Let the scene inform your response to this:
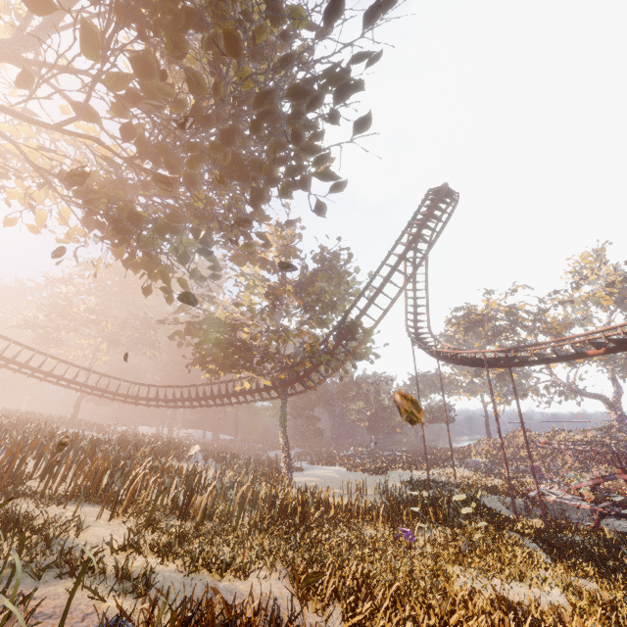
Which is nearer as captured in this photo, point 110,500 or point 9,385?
point 110,500

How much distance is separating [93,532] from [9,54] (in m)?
9.26

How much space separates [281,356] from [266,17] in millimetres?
21912

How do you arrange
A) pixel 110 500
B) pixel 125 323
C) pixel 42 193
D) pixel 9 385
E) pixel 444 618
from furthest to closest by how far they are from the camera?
pixel 9 385, pixel 125 323, pixel 42 193, pixel 110 500, pixel 444 618

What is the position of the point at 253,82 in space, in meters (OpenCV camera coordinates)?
(-0.98, -3.76, 5.11)

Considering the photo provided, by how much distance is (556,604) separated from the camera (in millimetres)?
6434

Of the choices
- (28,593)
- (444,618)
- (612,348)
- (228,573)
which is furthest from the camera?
(612,348)

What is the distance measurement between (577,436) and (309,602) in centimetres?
5799

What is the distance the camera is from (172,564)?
585 cm

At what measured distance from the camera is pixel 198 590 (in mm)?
4992

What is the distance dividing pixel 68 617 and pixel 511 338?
57359 millimetres

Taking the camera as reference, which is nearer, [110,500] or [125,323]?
[110,500]

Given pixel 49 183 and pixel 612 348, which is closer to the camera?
pixel 49 183

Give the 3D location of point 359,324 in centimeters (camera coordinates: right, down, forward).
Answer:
(291, 72, 2005)

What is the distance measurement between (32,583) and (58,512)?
421 cm

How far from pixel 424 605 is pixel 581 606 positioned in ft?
13.1

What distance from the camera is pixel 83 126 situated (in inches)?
344

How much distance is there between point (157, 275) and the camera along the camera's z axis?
29.8 ft

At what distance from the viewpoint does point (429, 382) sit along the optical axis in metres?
77.9

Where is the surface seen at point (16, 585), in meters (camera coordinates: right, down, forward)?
(-3.09, 2.82, 3.25)

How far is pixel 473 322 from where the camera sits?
166 ft

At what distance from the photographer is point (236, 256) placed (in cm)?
2178

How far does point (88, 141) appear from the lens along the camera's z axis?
8.83 meters
